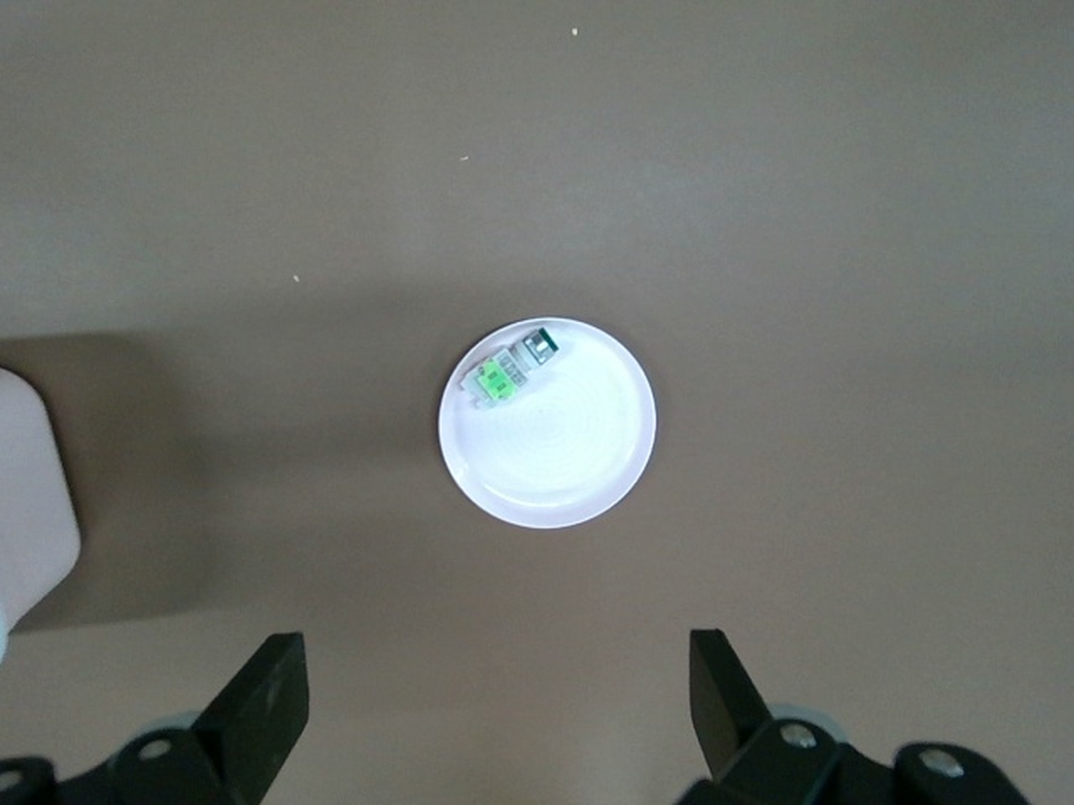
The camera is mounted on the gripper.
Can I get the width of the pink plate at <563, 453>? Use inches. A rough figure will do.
7 in wide.

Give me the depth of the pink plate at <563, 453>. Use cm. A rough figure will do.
Looks like 57 cm.

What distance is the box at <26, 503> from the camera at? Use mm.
About 480 mm from the camera.

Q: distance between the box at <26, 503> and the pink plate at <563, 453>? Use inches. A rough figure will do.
Just about 16 in.

